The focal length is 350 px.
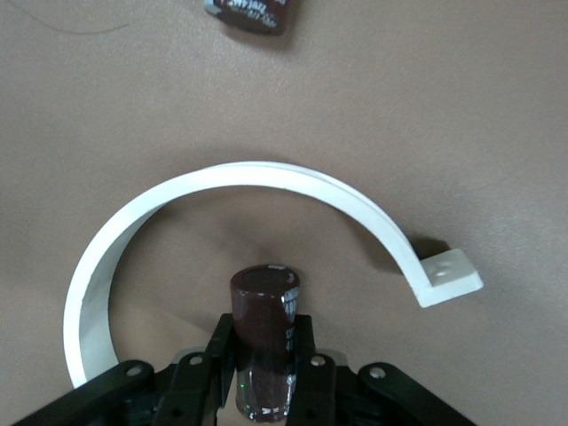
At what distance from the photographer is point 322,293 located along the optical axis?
0.532 ft

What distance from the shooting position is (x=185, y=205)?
15.4 cm

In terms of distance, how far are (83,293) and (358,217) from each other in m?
0.114

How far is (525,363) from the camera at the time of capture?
168 millimetres

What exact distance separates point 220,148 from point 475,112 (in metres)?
0.107

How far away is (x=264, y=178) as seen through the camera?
0.418 feet

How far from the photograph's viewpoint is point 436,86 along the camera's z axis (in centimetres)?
13.9

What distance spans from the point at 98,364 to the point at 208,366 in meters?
0.077

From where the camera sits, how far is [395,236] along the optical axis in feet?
0.429

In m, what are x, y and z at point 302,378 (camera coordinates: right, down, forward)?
(0.005, 0.050, 0.106)

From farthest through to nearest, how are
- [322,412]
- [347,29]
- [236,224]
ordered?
1. [236,224]
2. [347,29]
3. [322,412]

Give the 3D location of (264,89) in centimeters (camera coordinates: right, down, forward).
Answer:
(-0.9, -5.2, 14.1)

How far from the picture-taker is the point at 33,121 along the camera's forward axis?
0.146m

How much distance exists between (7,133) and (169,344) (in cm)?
12.0

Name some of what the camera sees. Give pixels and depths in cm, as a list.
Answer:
- white curved clip [222,181]: 12.9 cm
- electrolytic capacitor [264,337]: 13.9 cm

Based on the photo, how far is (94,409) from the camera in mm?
93

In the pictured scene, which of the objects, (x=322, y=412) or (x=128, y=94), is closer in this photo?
(x=322, y=412)

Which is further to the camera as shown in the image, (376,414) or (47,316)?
(47,316)
